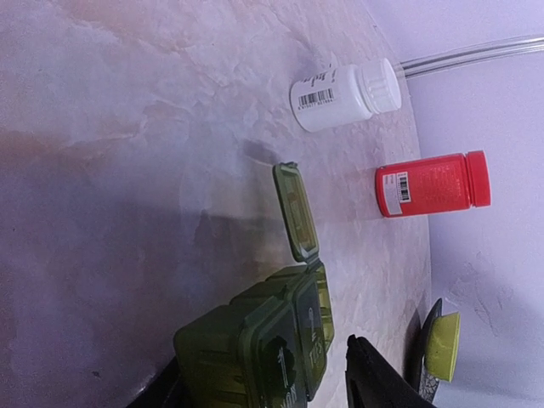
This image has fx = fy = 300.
Prompt: If sunlight bounced off a mirror at the small white bottle at x=342, y=95 and landed on the red-orange bottle at x=446, y=183, which way in the frame would the reflected light travel, left or right?
Response: Right

Prompt: Which of the round red cap at x=478, y=174 or the small white bottle at x=342, y=95 survives longer if the picture is cropped downward from its top?
Response: The round red cap

Prompt: Would the red-orange bottle at x=446, y=183 have a smaller row number than the small white bottle at x=342, y=95 in an image array where row 0 is the top?
Response: No

Prompt: Under the convention that brightness falls off with distance from the lens in a depth image, which object shows up more brightly, the small white bottle at x=342, y=95 or the red-orange bottle at x=446, y=183?
Response: The small white bottle

Prompt: If this photo were rotated 180 degrees, would the small white bottle at x=342, y=95 end up to the right or left of the round red cap at x=478, y=174?
Response: Right

Prompt: To push the red-orange bottle at x=446, y=183 off the nearer of the photo's left and right edges, which side of it do I poke, left or right?
Response: Left

